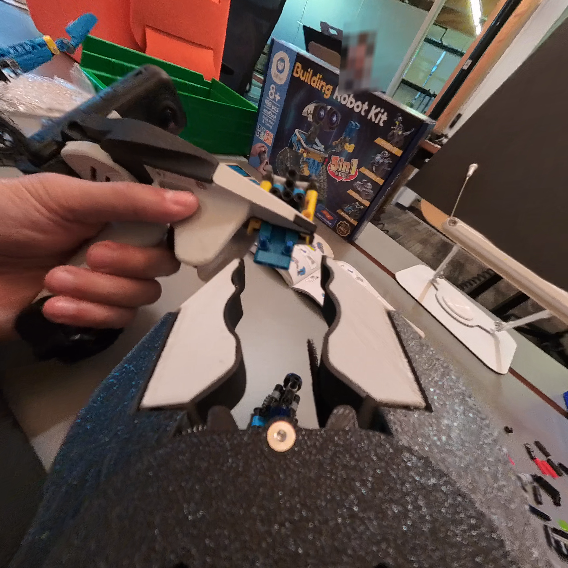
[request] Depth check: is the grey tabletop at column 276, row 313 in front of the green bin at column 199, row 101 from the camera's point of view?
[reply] yes
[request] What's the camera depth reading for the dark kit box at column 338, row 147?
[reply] 42.4 centimetres
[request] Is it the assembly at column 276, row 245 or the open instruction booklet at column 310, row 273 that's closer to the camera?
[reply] the assembly
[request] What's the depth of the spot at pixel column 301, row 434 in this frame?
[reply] 5.2 centimetres
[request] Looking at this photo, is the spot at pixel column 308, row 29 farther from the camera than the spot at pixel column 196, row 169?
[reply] yes
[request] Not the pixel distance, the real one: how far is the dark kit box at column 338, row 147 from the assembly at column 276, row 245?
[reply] 36.4 centimetres
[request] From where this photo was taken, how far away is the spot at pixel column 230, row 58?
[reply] 100.6 centimetres
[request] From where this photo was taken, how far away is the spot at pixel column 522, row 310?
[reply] 225.1 centimetres
